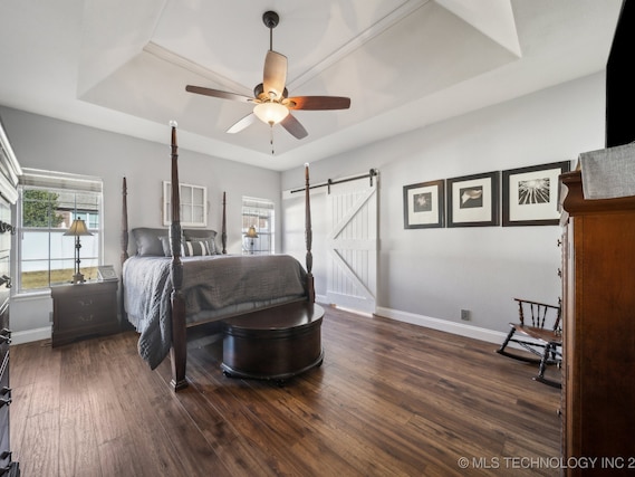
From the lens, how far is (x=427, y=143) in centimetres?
366

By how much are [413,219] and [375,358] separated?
1.99 meters

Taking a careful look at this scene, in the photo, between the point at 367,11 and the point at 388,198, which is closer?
the point at 367,11

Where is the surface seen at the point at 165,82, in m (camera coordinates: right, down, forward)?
(-1.69, -1.73, 2.81)

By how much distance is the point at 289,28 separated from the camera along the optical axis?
2.25 meters

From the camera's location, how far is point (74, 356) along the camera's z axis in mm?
2547

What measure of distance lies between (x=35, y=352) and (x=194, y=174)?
3.05 meters

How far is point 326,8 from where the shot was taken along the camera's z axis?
210 cm

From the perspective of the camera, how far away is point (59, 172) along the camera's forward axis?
309cm

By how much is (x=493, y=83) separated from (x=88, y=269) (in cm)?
528

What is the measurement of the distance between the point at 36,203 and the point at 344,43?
4004 mm

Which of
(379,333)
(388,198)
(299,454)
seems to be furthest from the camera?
(388,198)

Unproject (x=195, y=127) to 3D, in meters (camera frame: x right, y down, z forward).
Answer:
(-1.68, -1.52, 3.52)

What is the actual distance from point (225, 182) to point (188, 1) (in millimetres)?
3069

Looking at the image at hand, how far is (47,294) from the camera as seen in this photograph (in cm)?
303

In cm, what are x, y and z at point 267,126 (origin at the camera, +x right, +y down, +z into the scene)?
(-79, -171, 399)

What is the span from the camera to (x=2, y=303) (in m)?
1.03

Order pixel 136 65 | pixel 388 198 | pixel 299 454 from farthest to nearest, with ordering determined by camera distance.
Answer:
pixel 388 198 > pixel 136 65 > pixel 299 454

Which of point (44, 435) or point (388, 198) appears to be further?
point (388, 198)

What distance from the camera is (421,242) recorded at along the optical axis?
373 centimetres

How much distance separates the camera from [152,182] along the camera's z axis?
12.9 feet

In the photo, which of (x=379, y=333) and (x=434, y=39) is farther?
(x=379, y=333)

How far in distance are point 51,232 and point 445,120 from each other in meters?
5.24
